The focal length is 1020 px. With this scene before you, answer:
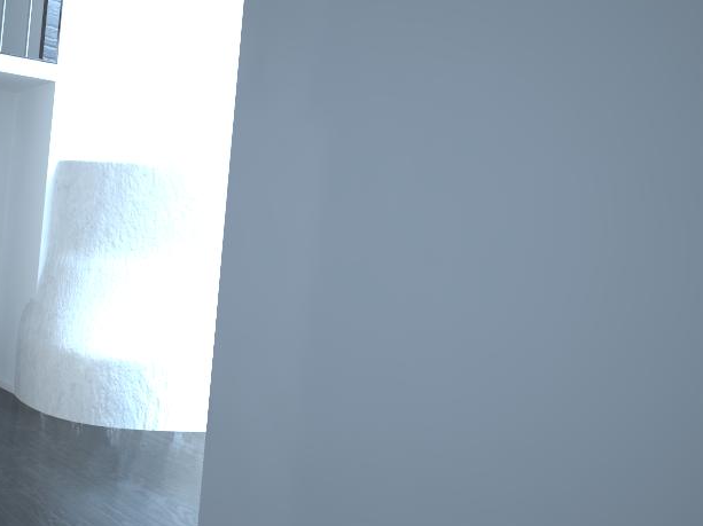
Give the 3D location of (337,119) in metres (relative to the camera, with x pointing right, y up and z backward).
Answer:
(-0.01, 0.10, -0.74)

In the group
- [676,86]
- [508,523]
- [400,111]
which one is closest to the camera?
[676,86]

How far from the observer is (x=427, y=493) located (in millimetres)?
624

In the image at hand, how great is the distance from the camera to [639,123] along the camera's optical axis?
1.65ft

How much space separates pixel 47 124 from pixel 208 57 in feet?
4.10

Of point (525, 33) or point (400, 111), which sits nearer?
point (525, 33)

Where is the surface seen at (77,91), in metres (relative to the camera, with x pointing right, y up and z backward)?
(-1.84, 1.16, -6.97)

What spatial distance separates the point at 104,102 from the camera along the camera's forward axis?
7.08 meters

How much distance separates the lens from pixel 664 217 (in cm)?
49

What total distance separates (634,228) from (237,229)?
427 mm

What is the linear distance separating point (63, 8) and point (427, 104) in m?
6.73

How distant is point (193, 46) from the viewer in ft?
24.3

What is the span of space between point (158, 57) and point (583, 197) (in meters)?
7.04

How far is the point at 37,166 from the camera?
7080 mm

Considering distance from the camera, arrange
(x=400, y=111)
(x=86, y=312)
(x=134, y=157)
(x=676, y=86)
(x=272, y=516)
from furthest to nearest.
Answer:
(x=134, y=157) > (x=86, y=312) > (x=272, y=516) > (x=400, y=111) > (x=676, y=86)

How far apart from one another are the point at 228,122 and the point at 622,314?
7246 millimetres

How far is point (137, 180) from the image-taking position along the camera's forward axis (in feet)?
21.4

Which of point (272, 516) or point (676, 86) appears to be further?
point (272, 516)

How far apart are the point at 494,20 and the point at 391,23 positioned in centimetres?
11

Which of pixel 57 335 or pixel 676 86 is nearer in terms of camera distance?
pixel 676 86

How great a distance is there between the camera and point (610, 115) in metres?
0.52

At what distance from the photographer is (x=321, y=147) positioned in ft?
2.48

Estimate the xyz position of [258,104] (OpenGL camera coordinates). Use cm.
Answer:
(-8, 13, -84)
